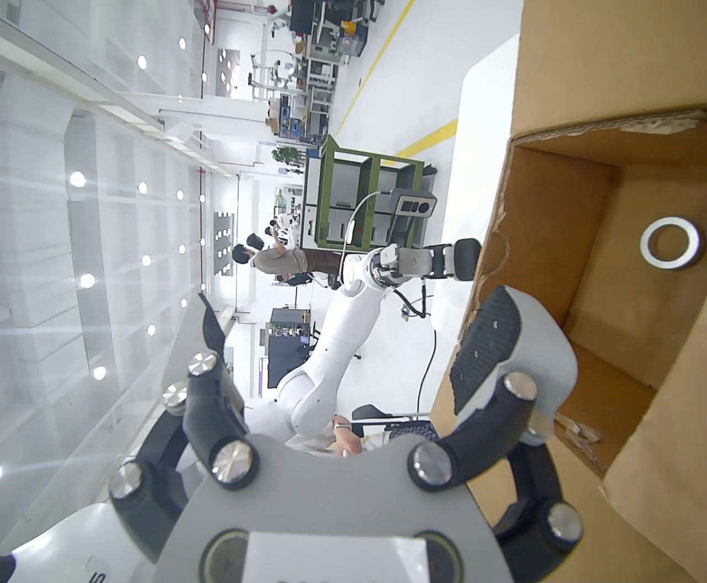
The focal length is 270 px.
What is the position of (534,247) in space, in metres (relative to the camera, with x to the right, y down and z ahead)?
(0.207, -0.037, 0.276)

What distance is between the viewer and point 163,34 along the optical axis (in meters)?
4.463

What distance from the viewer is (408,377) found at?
6.739ft

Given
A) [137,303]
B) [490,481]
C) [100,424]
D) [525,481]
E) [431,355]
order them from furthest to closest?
[137,303]
[100,424]
[431,355]
[490,481]
[525,481]

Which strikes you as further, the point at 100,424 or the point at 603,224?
the point at 100,424

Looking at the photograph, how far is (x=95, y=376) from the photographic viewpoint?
4.151 meters

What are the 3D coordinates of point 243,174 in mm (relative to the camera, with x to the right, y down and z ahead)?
(-2441, -2597, 6364)

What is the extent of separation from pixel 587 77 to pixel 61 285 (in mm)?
5636

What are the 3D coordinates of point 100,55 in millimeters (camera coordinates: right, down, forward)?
(-3532, -3302, 3433)

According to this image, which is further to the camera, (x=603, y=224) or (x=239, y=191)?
(x=239, y=191)

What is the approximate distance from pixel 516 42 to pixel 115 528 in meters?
0.900

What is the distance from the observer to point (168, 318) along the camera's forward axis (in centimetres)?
565.4

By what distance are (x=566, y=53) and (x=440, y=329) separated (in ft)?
1.802

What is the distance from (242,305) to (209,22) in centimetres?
631.8

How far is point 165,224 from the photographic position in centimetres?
555.1

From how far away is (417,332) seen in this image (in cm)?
198.4

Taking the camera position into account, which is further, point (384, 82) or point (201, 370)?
point (384, 82)

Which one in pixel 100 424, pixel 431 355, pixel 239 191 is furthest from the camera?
pixel 239 191

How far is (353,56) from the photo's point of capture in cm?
420.6

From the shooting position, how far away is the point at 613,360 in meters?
0.273

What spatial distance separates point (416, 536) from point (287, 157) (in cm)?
683.2

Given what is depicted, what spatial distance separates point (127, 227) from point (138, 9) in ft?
11.947

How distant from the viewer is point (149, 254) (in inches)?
203.47
